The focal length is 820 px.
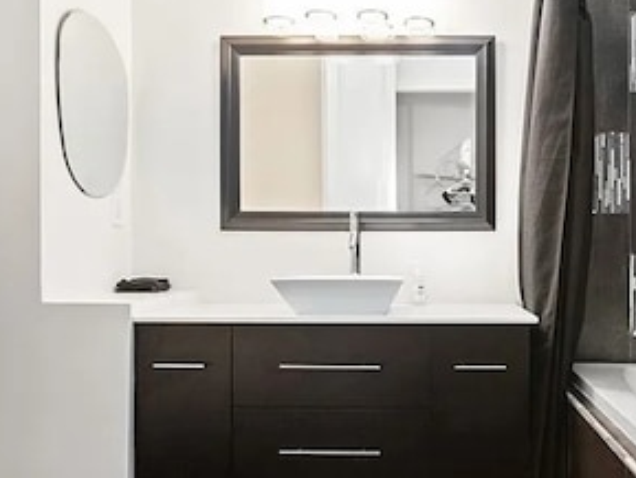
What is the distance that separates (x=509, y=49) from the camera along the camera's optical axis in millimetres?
2960

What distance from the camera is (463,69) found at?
9.82 ft

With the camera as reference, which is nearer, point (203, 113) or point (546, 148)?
point (546, 148)

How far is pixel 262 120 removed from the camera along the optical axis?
3122 mm

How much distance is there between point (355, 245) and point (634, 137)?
1.06m

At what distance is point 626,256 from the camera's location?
2693 millimetres

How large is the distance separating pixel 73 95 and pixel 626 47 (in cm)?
183

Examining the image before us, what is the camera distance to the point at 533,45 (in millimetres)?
2653

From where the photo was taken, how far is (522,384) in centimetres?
245

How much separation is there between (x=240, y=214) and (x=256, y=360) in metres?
0.74

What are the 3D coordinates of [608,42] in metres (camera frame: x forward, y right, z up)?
(2.71, 1.00, 0.68)

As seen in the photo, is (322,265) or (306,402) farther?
(322,265)

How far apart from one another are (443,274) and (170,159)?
1.09 metres

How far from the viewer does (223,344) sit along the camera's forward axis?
2.57m

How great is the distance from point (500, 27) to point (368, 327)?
126cm

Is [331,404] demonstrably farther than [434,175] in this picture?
No

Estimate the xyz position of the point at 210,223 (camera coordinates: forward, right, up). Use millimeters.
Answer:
(3137, -386, 57)

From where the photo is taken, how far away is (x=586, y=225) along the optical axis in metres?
2.46

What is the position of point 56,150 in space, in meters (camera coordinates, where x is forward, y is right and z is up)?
(2.65, -0.78, 0.27)

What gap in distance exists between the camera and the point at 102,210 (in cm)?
294

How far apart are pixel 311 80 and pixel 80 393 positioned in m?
1.35
